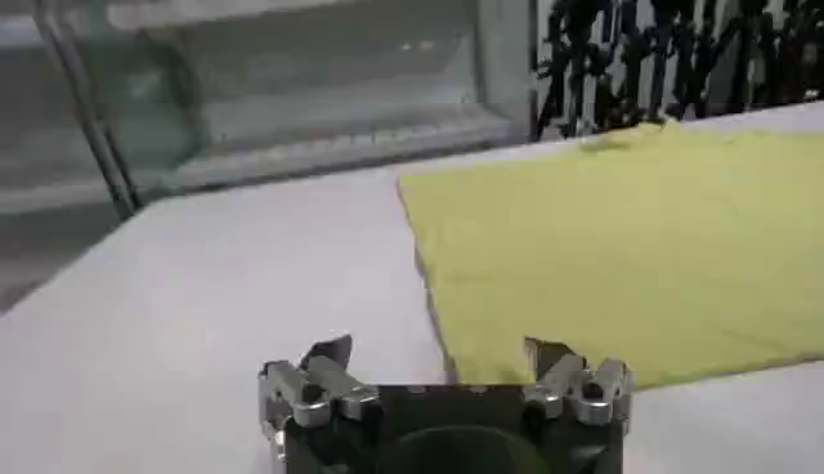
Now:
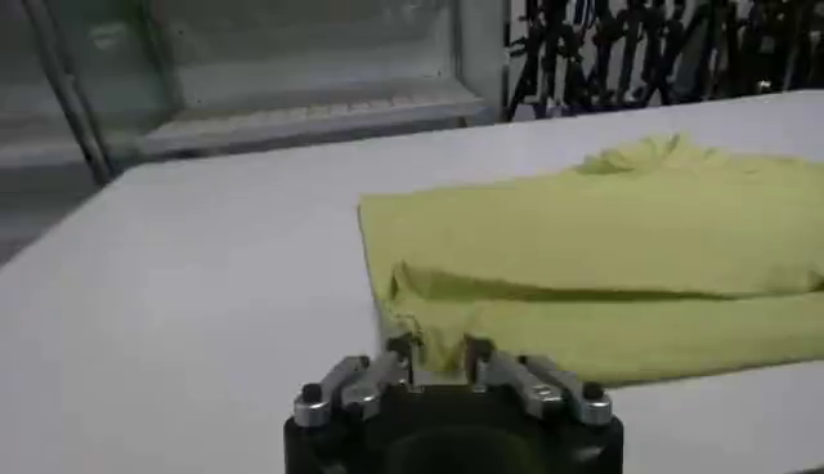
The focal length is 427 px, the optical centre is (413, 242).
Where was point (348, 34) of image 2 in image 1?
[370, 65]
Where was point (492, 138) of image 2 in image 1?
[531, 157]
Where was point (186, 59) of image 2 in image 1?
[211, 98]
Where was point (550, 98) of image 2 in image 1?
[579, 118]
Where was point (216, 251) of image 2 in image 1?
[242, 288]
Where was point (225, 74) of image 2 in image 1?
[250, 110]
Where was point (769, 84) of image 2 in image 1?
[816, 93]
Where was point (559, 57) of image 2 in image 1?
[587, 76]
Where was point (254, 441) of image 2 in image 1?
out of view
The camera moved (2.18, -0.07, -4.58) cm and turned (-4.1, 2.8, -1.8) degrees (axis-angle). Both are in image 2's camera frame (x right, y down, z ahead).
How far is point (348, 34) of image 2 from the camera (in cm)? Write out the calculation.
Match in image 1: (370, 65)
Lens distortion: small
Corrected for the turn = (370, 65) rotated by (4.1, -2.8, 1.8) degrees = (353, 25)
Shift in y = 25 - 34 = -9 px, too small to triangulate
Estimated depth ≈ 132.7 cm
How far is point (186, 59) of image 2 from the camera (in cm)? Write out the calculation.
Match in image 1: (211, 98)
Lens distortion: small
Corrected for the turn = (211, 98) rotated by (4.1, -2.8, 1.8) degrees = (184, 52)
Shift in y = 52 - 59 = -7 px, too small to triangulate
Estimated depth ≈ 129.9 cm
